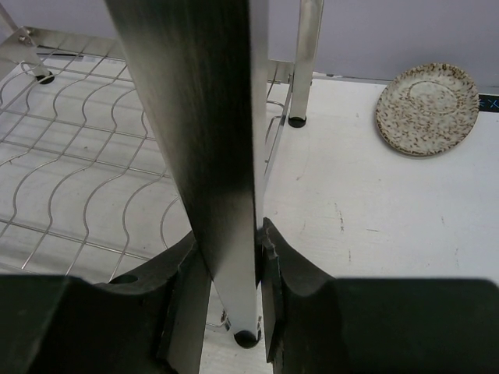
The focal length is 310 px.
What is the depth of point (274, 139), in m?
0.373
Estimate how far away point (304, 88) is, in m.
0.344
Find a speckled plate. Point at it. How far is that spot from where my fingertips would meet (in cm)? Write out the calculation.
Where the fingertips would meet: at (236, 225), depth: about 14.9 cm
Speckled plate: at (426, 109), depth: about 39.7 cm
Forward = object depth - fingertip depth = 39.7 - 14.9 = 24.8 cm
Right of the fingertips: about 23.9 cm
Down from the fingertips: about -12.5 cm
Straight-line distance = sqrt(forward^2 + right^2 + down^2) = sqrt(24.8^2 + 23.9^2 + (-12.5)^2) = 36.6 cm
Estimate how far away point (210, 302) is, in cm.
27.7
